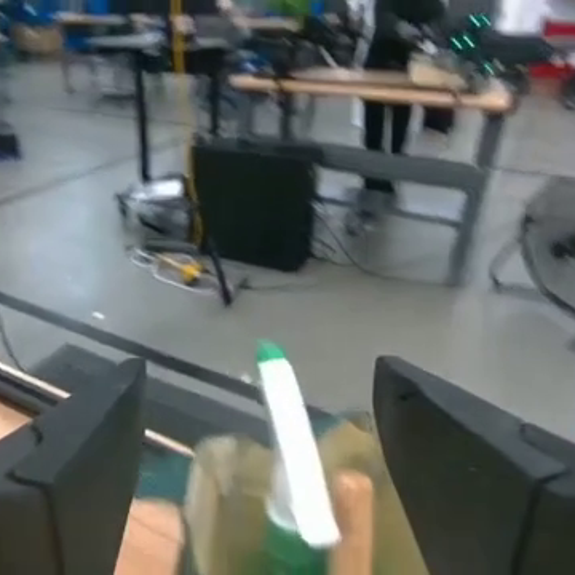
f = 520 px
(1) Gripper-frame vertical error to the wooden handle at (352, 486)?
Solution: down by 8.6cm
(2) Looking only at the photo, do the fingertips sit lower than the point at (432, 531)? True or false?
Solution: false
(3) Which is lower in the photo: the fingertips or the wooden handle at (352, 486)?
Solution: the wooden handle at (352, 486)
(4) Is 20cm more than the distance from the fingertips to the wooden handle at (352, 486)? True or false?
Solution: true
